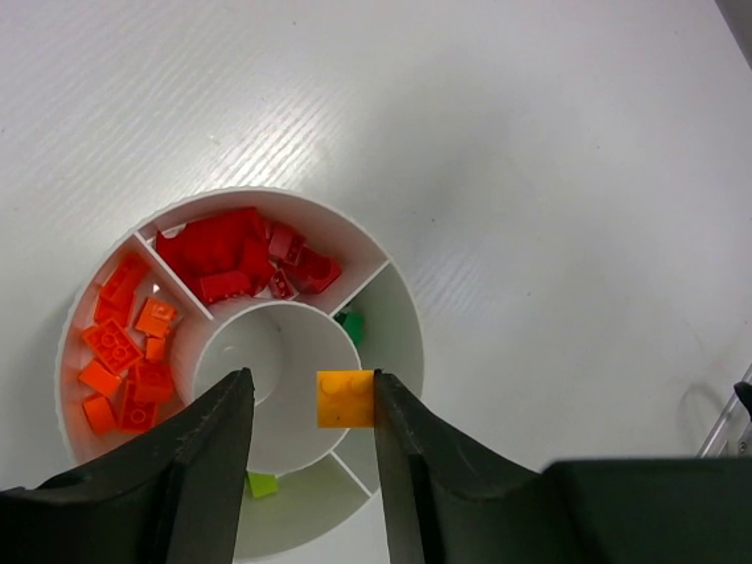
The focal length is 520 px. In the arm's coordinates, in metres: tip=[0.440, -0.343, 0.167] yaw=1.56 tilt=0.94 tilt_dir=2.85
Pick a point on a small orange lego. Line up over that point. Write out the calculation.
Small orange lego: at (345, 392)
Going straight down, the gripper lands at: (310, 382)
Error right in the image ~ 0.007 m
Error up in the image ~ -0.003 m
Image right, in the arm's axes = (cos(yaw), sin(yaw)) = (cos(1.56), sin(1.56)) = (0.011, 1.000)
Image up, in the arm's axes = (-sin(yaw), cos(yaw)) = (-1.000, 0.011)
Move = error right * image right + error up * image up = 0.007 * (0.011, 1.000) + (-0.003) * (-1.000, 0.011) = (0.003, 0.007) m
Target = tip + move = (0.440, -0.343) + (0.003, 0.007) = (0.443, -0.336) m
Length of the move = sqrt(0.003**2 + 0.007**2) = 0.008 m
Lined up already (within 0.02 m)? 0.008 < 0.02, so yes
